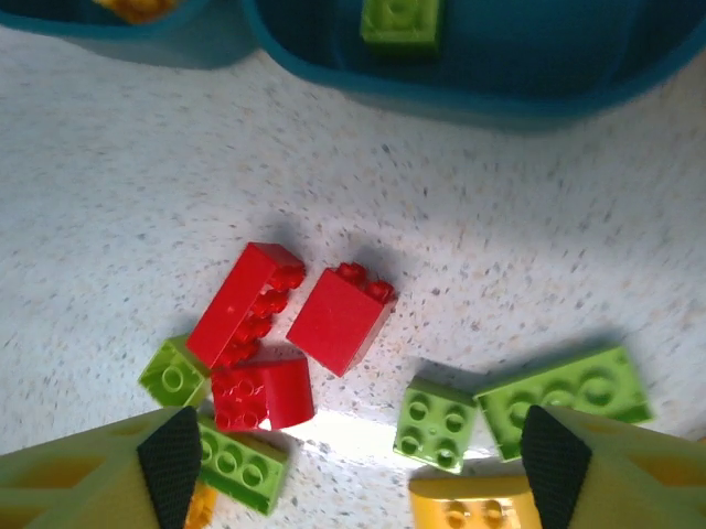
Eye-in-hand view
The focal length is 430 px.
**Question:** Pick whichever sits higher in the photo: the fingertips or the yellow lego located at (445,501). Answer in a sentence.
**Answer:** The fingertips are higher in the photo.

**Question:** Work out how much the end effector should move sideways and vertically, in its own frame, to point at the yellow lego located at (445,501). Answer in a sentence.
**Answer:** Aligning the claw with the yellow lego located at (445,501) in the end effector's frame takes 3.8 centimetres right and 10.3 centimetres down.

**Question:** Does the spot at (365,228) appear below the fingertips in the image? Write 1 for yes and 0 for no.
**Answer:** 0.

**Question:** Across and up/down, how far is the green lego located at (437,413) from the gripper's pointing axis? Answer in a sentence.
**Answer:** To line the gripper up with the green lego located at (437,413) in its own frame, it should move 3.5 centimetres right and 6.8 centimetres down.

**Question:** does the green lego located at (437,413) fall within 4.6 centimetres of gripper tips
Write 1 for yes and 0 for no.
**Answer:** 0

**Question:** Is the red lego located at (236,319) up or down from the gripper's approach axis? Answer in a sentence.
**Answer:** For pointing at the red lego located at (236,319), the required vertical shift in the end effector's frame is down.

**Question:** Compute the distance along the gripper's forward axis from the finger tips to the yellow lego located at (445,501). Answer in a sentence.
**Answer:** The along-axis distance from the fingertips to the yellow lego located at (445,501) works out to 5.6 centimetres.

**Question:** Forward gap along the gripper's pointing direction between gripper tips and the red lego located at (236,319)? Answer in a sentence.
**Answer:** To be level with the red lego located at (236,319), the gripper must still advance 10.4 centimetres.

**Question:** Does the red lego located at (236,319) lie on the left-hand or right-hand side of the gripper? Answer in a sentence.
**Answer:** To center on the red lego located at (236,319), the arm must translate left.

